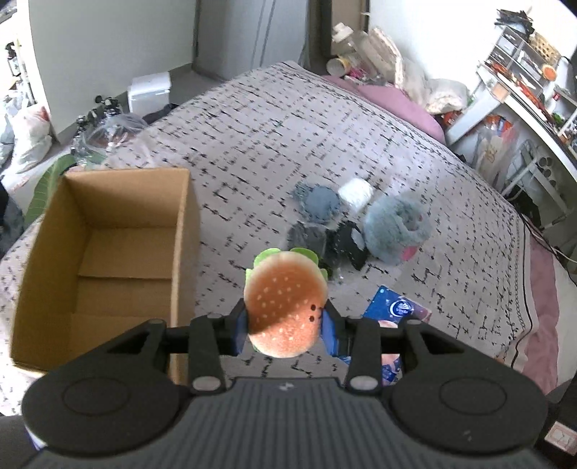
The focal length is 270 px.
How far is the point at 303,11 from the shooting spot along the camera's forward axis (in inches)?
32.29

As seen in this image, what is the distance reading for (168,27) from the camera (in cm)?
95.7

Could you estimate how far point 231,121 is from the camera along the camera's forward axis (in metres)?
0.420

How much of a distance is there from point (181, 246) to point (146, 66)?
54.77 inches

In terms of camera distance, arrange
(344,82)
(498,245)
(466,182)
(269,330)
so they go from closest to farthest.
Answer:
(269,330)
(498,245)
(466,182)
(344,82)

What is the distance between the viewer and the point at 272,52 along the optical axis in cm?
104.5

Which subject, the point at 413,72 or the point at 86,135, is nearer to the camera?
the point at 413,72

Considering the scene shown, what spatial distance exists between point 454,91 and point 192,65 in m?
1.421

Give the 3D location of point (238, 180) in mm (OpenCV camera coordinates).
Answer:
(-64, -84, 356)

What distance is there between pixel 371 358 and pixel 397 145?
50.3 centimetres

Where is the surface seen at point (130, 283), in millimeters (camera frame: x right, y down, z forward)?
(-166, 45, 250)

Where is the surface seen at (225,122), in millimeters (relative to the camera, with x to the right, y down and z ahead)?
(-102, -201, 415)

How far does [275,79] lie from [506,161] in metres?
0.807

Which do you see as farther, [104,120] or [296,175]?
[104,120]

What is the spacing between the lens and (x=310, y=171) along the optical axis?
395mm

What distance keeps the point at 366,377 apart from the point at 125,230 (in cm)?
30.8

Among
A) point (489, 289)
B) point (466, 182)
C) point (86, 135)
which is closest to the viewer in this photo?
point (489, 289)

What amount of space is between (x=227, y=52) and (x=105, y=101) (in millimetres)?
683

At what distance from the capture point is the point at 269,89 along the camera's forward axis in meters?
0.484

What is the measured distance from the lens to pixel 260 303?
0.401 feet

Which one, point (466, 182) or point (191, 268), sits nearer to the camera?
point (191, 268)

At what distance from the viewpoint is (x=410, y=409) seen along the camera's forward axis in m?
0.047

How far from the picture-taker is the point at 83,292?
0.232 meters
